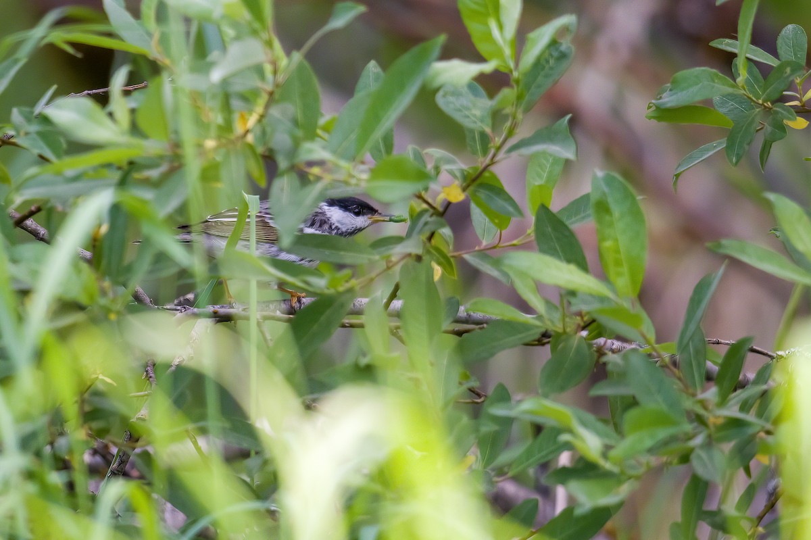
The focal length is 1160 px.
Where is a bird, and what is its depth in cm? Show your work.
Position in the image: (267, 231)
Edges: (180, 240), (402, 216)
Apparent span = sqrt((402 - 180)**2 + (240 - 216)**2) = 223 px
Physical span ~ 12.0 cm
Distance from the camera = focal length * physical span / apparent span = 1160 * 12.0 / 223 = 62.4 cm
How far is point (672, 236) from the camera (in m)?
0.660
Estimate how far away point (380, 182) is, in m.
0.317
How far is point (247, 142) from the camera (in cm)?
32.0
